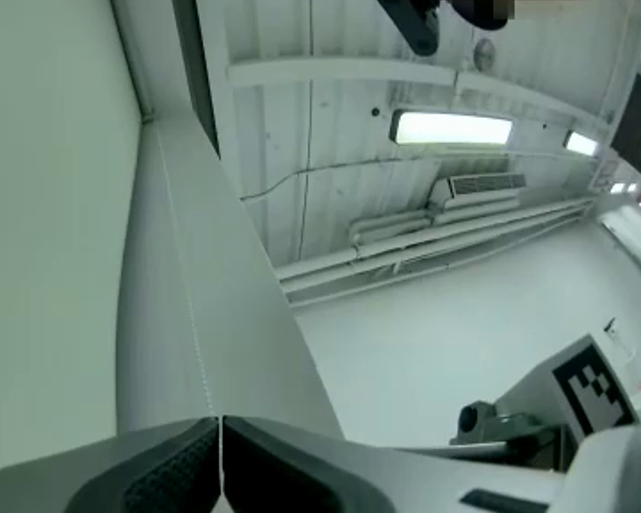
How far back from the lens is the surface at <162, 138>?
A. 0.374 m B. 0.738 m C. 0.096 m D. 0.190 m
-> B
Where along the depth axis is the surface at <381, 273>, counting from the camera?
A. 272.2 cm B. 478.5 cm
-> A
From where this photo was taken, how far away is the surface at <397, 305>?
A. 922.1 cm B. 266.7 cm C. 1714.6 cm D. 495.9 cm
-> B
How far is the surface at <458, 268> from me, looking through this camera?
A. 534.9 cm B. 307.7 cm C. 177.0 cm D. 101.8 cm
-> B
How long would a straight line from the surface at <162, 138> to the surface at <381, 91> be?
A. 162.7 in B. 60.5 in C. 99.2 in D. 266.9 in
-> B
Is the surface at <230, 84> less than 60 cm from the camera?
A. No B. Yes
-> A
